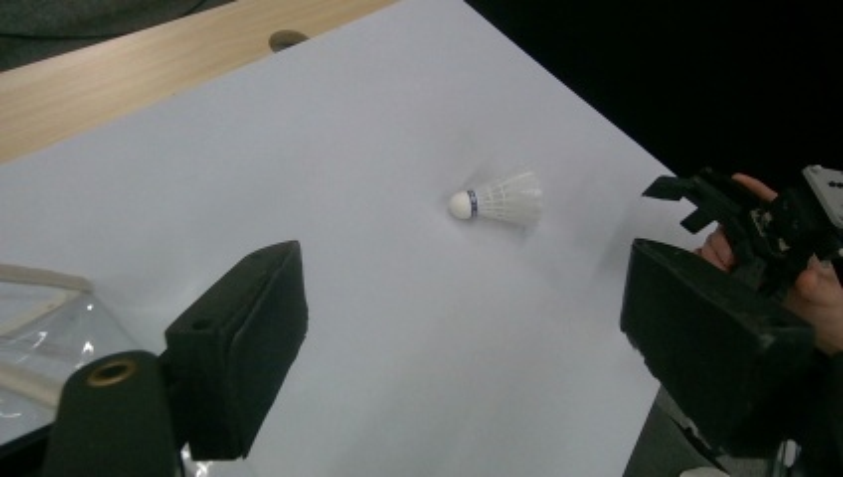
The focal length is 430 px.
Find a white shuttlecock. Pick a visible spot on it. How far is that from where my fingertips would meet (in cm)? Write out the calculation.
Where the fingertips would meet: at (458, 267), depth ≈ 11.4 cm
White shuttlecock: at (504, 199), depth ≈ 39.6 cm
Ahead = object depth - fingertip depth = 39.6 - 11.4 = 28.2 cm
Right of the fingertips ≈ 6.5 cm
Down from the fingertips ≈ -4.3 cm
Total distance = √(ahead² + right² + down²) = √(28.2² + 6.5² + (-4.3)²) = 29.3 cm
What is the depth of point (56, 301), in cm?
27.6
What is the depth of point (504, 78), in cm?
53.5
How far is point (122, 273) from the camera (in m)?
0.298
